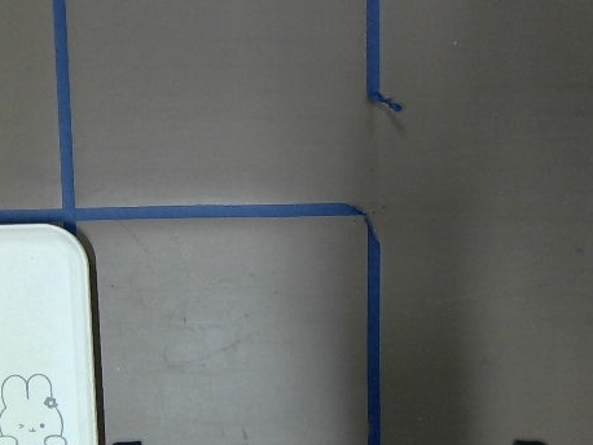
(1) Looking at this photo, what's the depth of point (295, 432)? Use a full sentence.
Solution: Point (295, 432) appears at a camera distance of 19.1 in.
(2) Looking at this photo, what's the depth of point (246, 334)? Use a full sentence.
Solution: Point (246, 334) appears at a camera distance of 18.9 in.
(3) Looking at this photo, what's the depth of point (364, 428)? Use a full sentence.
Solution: Point (364, 428) appears at a camera distance of 19.0 in.
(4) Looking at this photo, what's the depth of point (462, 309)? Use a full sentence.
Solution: Point (462, 309) appears at a camera distance of 18.7 in.
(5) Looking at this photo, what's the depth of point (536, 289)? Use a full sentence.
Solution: Point (536, 289) appears at a camera distance of 18.6 in.
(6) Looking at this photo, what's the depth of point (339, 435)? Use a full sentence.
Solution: Point (339, 435) appears at a camera distance of 19.0 in.
